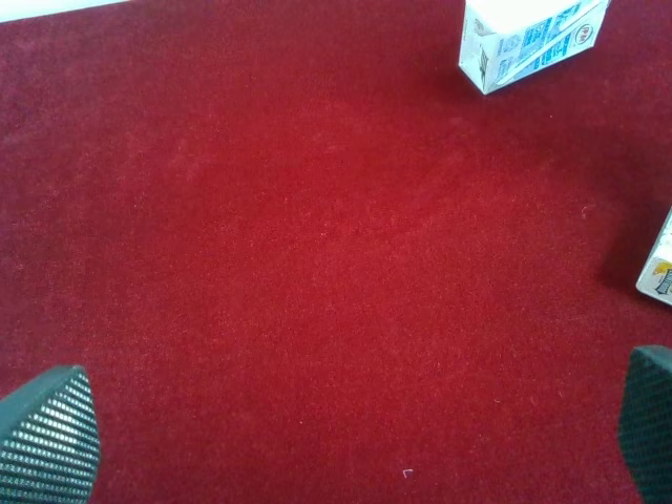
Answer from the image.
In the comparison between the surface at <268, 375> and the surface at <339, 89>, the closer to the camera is the surface at <268, 375>.
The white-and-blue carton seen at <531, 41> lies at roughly 48.9 centimeters from the camera.
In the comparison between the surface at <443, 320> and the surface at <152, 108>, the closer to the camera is the surface at <443, 320>.
